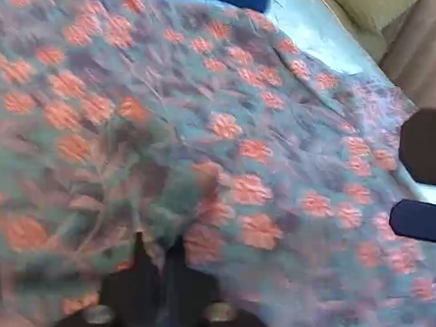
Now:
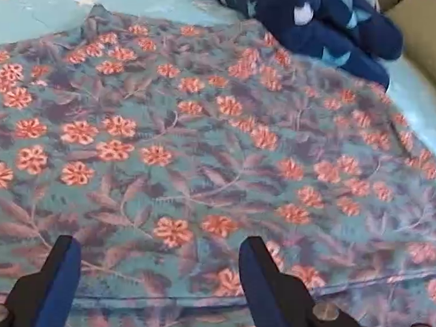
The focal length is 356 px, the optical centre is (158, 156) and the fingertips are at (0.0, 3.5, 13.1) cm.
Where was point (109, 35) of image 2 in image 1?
out of view
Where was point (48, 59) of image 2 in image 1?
out of view
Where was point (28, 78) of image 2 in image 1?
out of view
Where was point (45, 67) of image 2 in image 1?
out of view
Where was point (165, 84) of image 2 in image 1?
out of view
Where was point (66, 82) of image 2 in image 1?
out of view
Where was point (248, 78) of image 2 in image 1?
[91, 41]
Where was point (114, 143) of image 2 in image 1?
out of view
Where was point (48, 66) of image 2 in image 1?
out of view
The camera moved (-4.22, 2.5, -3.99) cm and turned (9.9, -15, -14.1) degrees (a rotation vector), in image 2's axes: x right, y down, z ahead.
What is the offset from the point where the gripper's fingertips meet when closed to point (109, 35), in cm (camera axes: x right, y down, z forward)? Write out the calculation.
Same point in image 1: out of view, so can't triangulate
Depth ~ 28.4 cm
Right of the camera ~ -4.1 cm
Down from the camera ~ -10.2 cm
Offset = (right, down, depth) - fingertips = (-4.1, -10.2, 28.4) - (0.0, 3.5, 13.1) = (-4.1, -13.7, 15.3) cm
Between the fingers? no
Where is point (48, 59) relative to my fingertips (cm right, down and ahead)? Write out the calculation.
Same point in image 1: out of view, so can't triangulate
Depth ~ 24.5 cm
Right of the camera ~ -8.0 cm
Down from the camera ~ -7.1 cm
Offset = (right, down, depth) - fingertips = (-8.0, -7.1, 24.5) - (0.0, 3.5, 13.1) = (-8.0, -10.6, 11.4) cm
Between the fingers? no
